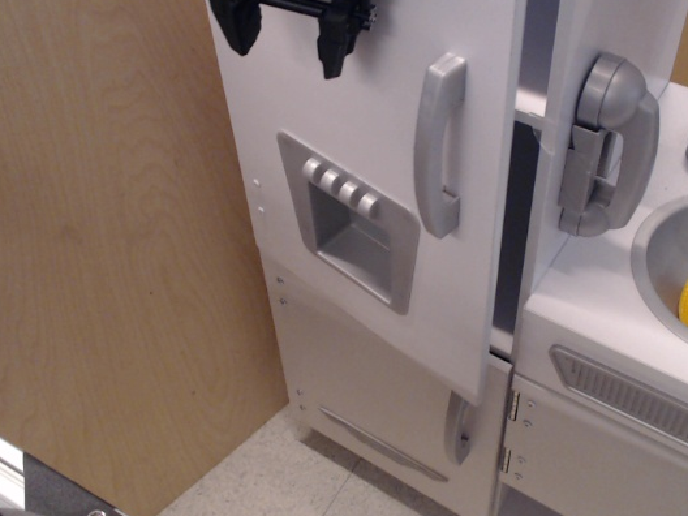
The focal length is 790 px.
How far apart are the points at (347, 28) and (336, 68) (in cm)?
3.0
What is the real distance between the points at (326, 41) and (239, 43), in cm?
6.0
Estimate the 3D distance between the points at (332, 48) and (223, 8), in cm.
6.4
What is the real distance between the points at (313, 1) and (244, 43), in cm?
6.1
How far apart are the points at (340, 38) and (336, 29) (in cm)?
0.6
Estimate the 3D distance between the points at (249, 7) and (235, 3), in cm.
2.0
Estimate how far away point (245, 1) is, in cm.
45.2
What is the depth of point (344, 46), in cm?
42.8
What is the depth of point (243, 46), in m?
0.461
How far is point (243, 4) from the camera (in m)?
0.445
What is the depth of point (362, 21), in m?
0.420
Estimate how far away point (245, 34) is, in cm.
46.0
